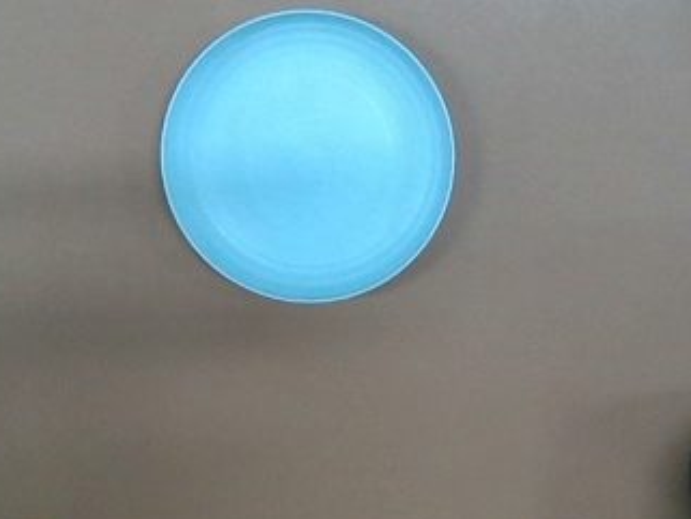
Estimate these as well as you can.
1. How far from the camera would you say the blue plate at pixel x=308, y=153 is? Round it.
0.58 metres
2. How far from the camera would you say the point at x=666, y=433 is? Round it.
0.62 metres
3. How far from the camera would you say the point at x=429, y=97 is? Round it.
0.57 metres
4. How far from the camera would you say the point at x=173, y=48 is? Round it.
0.57 metres
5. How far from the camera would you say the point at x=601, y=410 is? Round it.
0.62 metres
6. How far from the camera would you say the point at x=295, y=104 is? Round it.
0.58 metres
